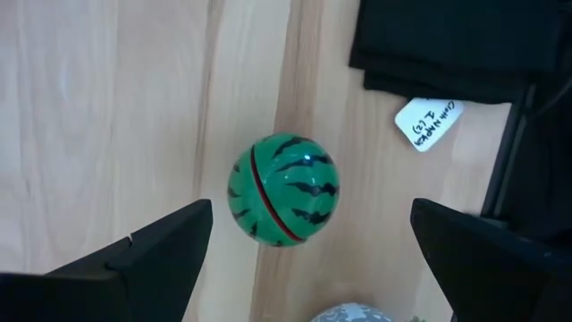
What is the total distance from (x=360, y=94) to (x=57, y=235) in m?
0.206

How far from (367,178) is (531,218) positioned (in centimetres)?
15.9

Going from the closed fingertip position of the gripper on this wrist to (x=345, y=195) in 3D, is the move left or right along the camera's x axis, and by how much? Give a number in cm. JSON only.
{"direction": "right", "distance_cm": 3.0}

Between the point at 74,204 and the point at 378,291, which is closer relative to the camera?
the point at 74,204

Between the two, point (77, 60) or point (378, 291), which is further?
point (378, 291)

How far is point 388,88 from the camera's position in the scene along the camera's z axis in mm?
191

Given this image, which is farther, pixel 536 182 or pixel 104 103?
pixel 536 182

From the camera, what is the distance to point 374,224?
0.217m

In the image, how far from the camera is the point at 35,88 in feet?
0.496

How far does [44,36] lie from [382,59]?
188mm

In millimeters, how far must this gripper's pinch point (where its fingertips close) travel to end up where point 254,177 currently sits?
41

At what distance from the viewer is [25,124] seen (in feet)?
0.505

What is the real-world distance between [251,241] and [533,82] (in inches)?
8.40

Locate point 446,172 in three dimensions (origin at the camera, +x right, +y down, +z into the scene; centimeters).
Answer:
(12.1, 0.6, 22.1)

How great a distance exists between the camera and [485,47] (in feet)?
0.592

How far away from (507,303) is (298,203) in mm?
85

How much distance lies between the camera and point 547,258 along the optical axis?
0.063 meters

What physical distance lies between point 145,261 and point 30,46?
15.3 cm

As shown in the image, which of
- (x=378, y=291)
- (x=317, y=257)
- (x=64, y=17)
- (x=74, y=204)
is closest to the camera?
(x=64, y=17)

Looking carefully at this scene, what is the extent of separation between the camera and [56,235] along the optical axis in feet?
0.558

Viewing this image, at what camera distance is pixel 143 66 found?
160 mm

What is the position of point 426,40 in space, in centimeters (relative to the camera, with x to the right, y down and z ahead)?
(8.6, -7.7, 17.9)

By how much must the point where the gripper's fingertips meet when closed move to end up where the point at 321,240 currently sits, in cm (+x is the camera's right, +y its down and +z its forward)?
(1.4, 3.6, 10.1)

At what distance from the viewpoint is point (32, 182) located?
161 mm

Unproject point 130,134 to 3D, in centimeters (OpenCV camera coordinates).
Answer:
(-9.1, -1.7, 16.7)

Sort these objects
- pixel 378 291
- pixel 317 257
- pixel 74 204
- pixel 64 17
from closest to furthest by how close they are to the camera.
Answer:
pixel 64 17 → pixel 74 204 → pixel 317 257 → pixel 378 291

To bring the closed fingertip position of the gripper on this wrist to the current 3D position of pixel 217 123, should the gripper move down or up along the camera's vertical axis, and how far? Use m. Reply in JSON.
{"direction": "up", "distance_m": 0.044}
